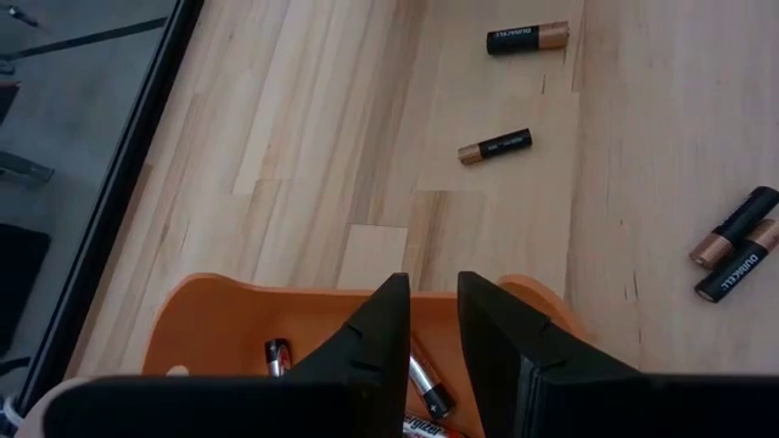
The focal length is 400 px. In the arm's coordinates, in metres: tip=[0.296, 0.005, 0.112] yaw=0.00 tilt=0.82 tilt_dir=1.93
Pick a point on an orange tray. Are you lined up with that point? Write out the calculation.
Orange tray: pixel (219, 318)
Where the gripper would land, going straight down: (490, 338)
Offset right in the picture ≈ -0.141 m
Offset up in the picture ≈ 0.012 m
Picture right, in the arm's axes = (cos(yaw), sin(yaw)) = (cos(0.00), sin(0.00)) = (1.000, 0.000)
Picture up, in the arm's axes = (-sin(yaw), cos(yaw)) = (0.000, 1.000)
Move = offset right * picture right + offset up * picture up = -0.141 * (1.000, 0.000) + 0.012 * (0.000, 1.000) = (-0.141, 0.012) m
Goal = tip + move = (0.296, 0.005) + (-0.141, 0.012) = (0.155, 0.017) m
Length of the move = sqrt((-0.141)^2 + 0.012^2) = 0.142 m
Lined up (within 0.02 m)? 0.142 >= 0.02, so no
